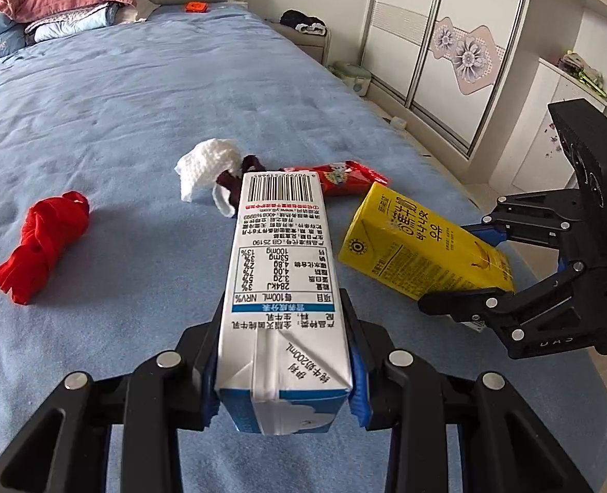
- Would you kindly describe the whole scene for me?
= This is a bedroom with a large bed covered in blue fabric, on which a few items lie, including a knotted red cloth and a crumpled white item. Black grippers reach in from the bottom and the right, each with a drink carton. A wardrobe with floral decoration stands in the background.
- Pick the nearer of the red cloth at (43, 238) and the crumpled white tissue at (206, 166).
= red cloth
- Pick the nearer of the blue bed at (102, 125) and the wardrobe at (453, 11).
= blue bed
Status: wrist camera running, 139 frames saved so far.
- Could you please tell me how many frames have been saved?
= 139 frames
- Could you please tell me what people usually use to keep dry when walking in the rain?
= An umbrella or raincoat
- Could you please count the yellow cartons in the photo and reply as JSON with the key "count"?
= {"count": 1}
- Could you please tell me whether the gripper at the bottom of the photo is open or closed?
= Closed around an object
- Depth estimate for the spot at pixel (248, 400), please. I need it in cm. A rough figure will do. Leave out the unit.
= 8
